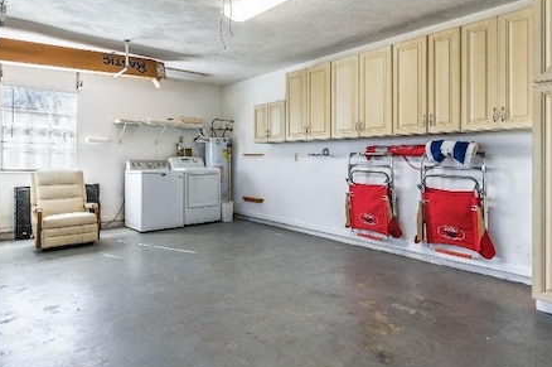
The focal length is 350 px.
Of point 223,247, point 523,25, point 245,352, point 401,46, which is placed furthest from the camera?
point 223,247

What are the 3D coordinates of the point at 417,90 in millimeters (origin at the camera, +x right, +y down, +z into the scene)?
(1590, -1052, 3859)

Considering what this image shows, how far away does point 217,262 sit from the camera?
406 centimetres

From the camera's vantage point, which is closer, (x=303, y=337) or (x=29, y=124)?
(x=303, y=337)

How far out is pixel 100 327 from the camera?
2.50 meters

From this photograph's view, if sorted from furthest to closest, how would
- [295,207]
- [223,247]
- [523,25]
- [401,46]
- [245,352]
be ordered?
[295,207]
[223,247]
[401,46]
[523,25]
[245,352]

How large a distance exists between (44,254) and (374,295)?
3.98m

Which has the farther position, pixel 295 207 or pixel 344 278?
pixel 295 207

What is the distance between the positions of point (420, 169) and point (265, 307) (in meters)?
2.53

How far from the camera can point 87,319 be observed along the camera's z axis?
2.61 metres

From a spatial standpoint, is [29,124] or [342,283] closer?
[342,283]

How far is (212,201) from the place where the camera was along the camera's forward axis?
6.59 m

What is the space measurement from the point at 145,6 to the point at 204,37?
985 millimetres

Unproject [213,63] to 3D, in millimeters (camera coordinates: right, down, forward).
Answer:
(-1016, -1955, 5561)

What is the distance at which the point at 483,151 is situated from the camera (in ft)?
11.8

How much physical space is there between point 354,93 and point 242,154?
3.08 metres

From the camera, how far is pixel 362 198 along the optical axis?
464 cm

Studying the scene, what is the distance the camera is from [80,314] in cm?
269

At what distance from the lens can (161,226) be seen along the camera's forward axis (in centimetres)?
585

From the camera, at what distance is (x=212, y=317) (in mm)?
2667

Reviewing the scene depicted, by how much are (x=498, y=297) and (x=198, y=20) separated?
405 cm

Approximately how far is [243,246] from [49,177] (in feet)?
9.68

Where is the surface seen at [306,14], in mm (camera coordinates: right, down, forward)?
(325, -1787, 3589)
